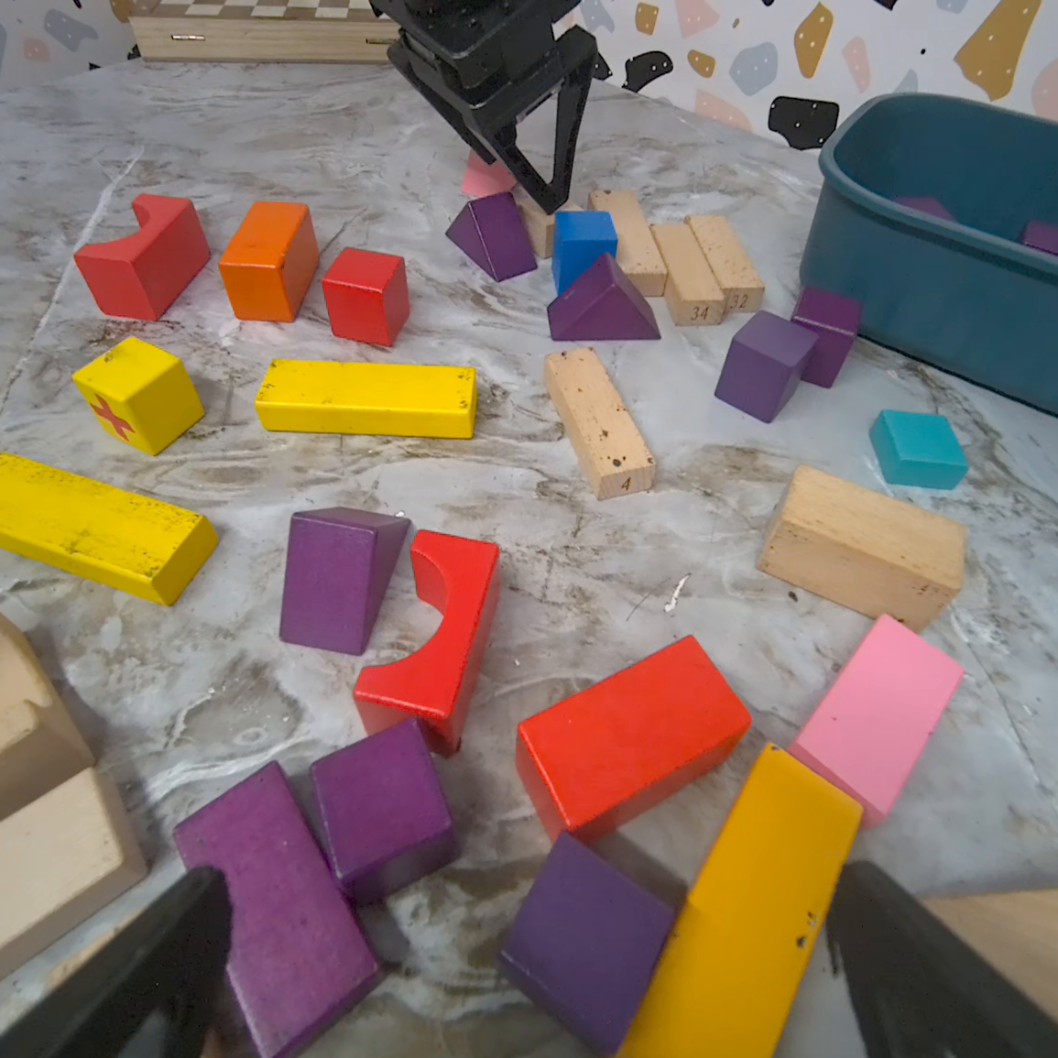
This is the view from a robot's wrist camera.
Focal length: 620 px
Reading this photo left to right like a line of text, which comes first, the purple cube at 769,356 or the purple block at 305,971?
The purple block.
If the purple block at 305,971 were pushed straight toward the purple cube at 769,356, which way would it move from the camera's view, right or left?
Right.
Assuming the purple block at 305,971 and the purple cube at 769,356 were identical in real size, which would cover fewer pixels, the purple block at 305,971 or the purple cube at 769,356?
The purple cube.
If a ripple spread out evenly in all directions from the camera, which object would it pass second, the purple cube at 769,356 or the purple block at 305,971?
The purple cube.
